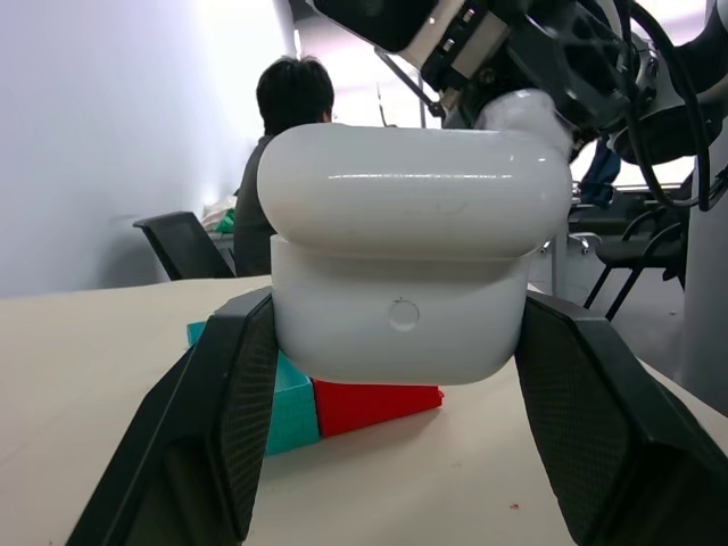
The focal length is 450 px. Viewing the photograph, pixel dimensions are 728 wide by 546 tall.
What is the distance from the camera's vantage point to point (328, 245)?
7.9 cm

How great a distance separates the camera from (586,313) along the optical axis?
0.08 m

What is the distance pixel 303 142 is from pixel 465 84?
118 mm

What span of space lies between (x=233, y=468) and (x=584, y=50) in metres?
0.15

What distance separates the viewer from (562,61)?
136 mm

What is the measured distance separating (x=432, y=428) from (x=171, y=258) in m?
0.93

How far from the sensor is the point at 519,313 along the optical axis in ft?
0.28

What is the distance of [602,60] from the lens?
13.8 cm

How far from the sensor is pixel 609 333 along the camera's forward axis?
7.3 centimetres

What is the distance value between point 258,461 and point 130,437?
24mm

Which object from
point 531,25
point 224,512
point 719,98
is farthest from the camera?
point 719,98

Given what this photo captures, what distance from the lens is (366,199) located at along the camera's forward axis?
74mm

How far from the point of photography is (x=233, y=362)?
69mm

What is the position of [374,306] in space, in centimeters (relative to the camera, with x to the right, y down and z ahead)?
(0.3, 0.6, 8.5)

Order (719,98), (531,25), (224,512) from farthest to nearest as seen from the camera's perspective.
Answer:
(719,98)
(531,25)
(224,512)

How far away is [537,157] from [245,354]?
0.195 ft

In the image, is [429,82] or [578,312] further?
[429,82]

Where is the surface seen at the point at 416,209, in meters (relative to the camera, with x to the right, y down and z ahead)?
(0.009, -0.011, 0.074)

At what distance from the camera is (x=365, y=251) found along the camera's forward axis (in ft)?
0.26

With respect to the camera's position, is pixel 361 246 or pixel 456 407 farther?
pixel 456 407

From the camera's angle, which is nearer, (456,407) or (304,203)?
(304,203)

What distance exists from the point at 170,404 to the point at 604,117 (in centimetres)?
13.7

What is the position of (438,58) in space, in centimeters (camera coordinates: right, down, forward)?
(2.9, -8.3, 16.9)
